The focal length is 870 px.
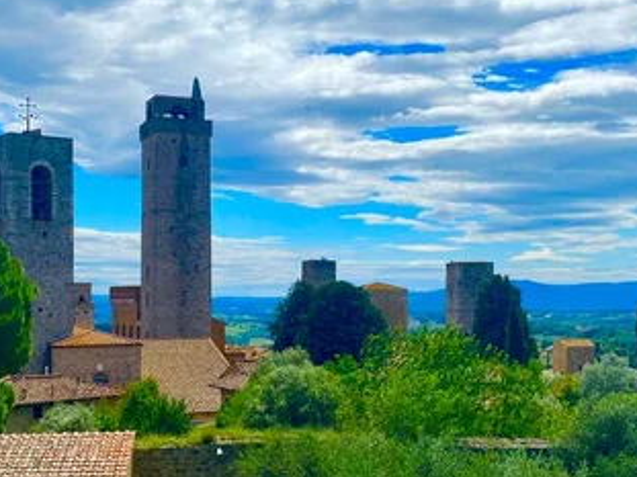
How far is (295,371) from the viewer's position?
2686 cm

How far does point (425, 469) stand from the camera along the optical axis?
660 inches

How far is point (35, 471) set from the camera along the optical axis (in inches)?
581

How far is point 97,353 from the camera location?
4035 cm

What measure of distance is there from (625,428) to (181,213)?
38.8m

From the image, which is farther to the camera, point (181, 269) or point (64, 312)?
point (181, 269)

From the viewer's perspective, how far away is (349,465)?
16.9m

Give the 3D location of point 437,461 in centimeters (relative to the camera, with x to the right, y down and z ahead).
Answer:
(227, 430, 1679)

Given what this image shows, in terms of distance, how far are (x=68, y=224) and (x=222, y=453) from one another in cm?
3238

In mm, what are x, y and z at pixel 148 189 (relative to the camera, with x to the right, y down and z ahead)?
(-11138, -3203, 56211)

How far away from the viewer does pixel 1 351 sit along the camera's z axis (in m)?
25.4

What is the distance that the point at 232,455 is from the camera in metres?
19.0

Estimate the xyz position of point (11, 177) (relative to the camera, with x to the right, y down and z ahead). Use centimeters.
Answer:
(-1707, -341, 4718)

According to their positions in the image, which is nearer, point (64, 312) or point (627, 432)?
point (627, 432)

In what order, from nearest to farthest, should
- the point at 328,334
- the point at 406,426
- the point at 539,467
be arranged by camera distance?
1. the point at 539,467
2. the point at 406,426
3. the point at 328,334

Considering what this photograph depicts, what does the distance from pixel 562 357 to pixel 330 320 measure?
32728 mm

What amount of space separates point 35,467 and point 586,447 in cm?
1247

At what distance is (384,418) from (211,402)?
1447 cm

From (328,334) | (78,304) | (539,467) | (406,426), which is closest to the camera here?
(539,467)

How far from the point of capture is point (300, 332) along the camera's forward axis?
4586 cm

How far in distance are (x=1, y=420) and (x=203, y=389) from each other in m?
11.9

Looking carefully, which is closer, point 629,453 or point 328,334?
point 629,453

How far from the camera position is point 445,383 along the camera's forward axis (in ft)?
84.8
